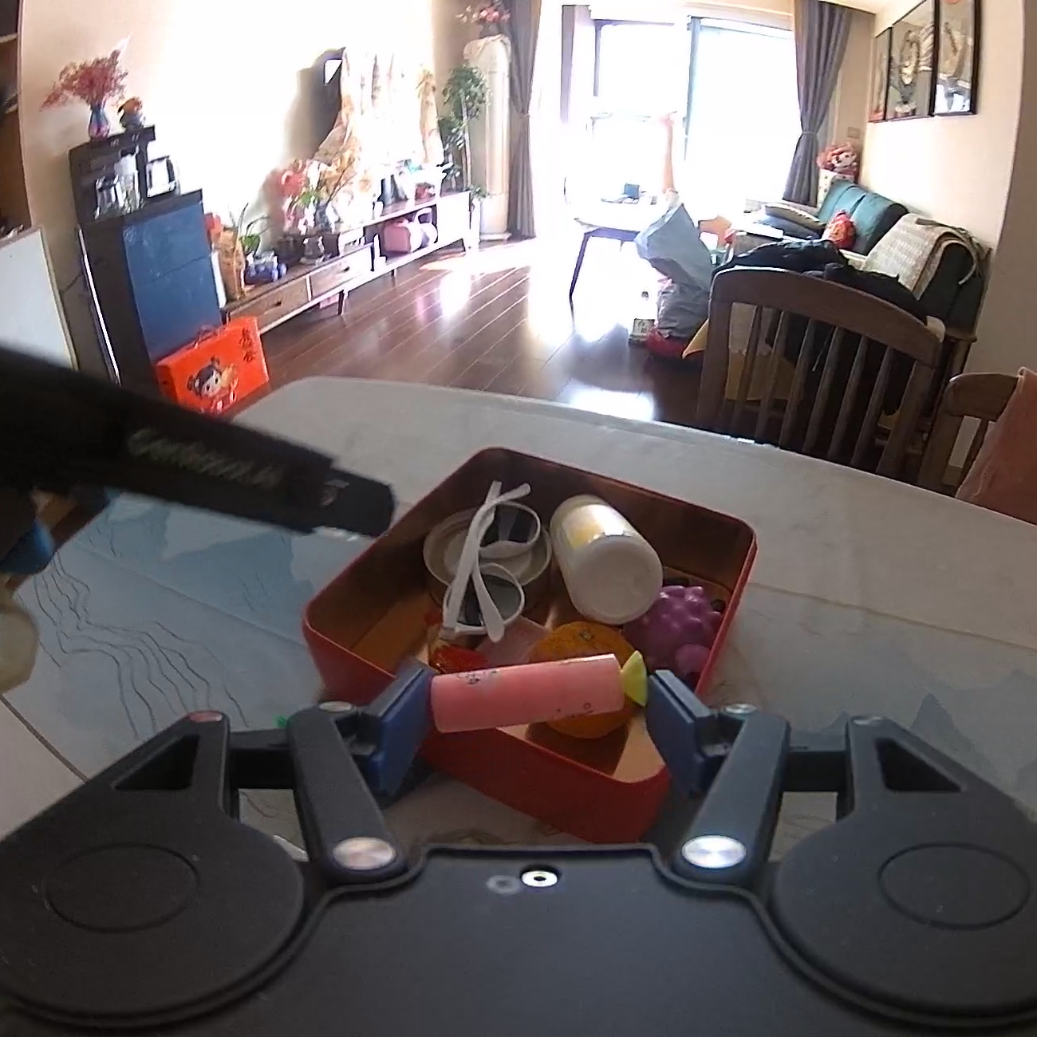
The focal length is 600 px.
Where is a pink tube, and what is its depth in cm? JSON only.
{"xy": [506, 696], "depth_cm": 13.5}
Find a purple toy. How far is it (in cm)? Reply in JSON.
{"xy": [684, 617], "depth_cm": 28.2}
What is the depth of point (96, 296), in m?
1.443
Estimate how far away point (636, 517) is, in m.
0.359
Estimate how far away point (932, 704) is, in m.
0.295
